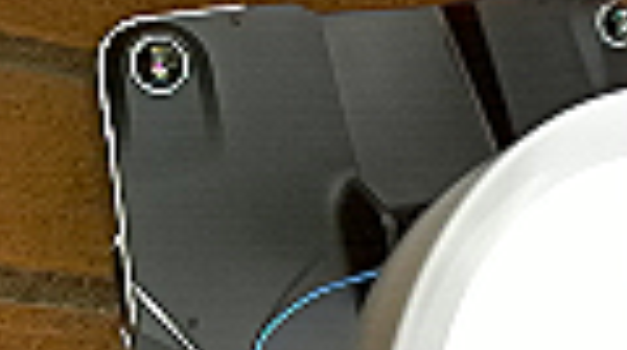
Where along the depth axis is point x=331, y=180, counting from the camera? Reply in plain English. From where the picture was taken, point x=331, y=180 is about 46.0 cm away.
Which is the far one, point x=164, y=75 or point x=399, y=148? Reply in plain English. Between point x=399, y=148 and point x=164, y=75, the one that lies farther from the camera is point x=399, y=148.
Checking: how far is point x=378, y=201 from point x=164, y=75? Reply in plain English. The direct distance between point x=378, y=201 and point x=164, y=75 works out to 23.4 cm.
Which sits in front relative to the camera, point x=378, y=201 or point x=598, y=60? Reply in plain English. Between point x=378, y=201 and point x=598, y=60, the one closer to the camera is point x=378, y=201.
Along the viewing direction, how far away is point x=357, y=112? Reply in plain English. The camera is separated from point x=357, y=112 by 51.3 cm.
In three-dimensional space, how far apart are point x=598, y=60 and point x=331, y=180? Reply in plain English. The distance separating point x=598, y=60 and point x=331, y=180 is roughly 37.8 cm.
